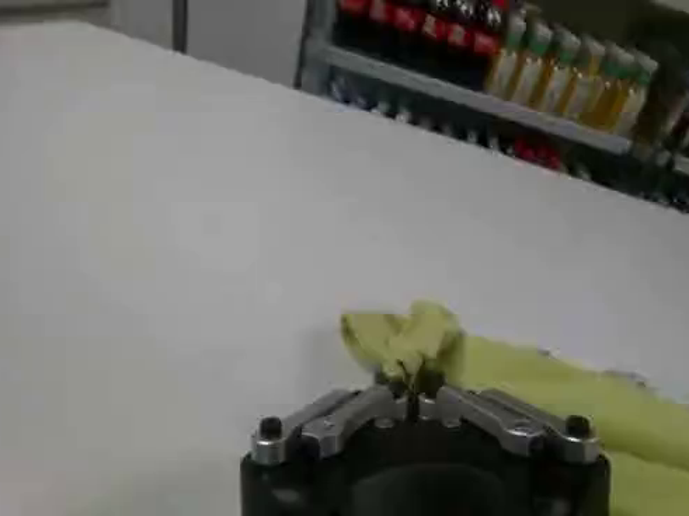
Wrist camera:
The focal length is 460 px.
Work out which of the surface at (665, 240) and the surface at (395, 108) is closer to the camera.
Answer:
surface at (665, 240)
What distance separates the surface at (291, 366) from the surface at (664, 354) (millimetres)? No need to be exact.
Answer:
272
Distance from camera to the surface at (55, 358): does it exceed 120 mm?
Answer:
Yes.
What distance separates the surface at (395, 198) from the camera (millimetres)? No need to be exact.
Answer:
428
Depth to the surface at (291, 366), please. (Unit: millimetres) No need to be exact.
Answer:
237
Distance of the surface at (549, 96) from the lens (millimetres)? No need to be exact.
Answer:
1211
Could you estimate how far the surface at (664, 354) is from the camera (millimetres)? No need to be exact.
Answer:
316
